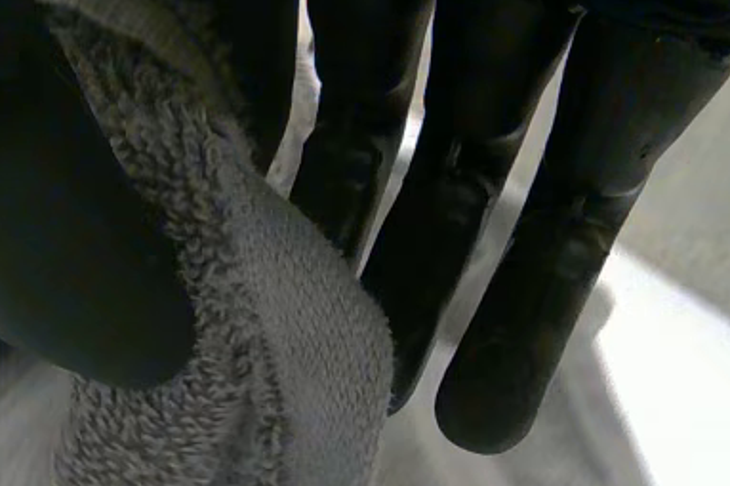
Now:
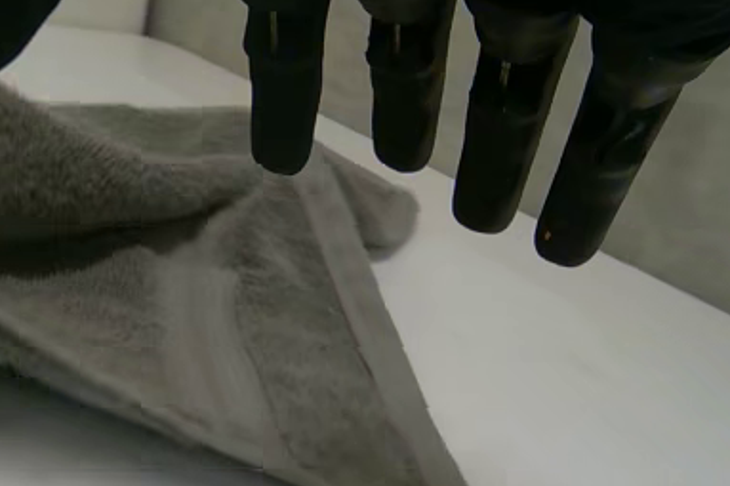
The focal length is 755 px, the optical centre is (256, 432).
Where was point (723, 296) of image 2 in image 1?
out of view
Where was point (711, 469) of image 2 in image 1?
out of view
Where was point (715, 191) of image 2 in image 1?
out of view
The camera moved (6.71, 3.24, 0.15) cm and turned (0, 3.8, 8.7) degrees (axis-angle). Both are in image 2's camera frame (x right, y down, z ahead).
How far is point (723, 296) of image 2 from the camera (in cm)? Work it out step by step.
Same point in image 1: out of view, so can't triangulate
Depth: about 54.7 cm
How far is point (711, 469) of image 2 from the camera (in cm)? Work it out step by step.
Same point in image 1: out of view, so can't triangulate
Depth: about 33.9 cm
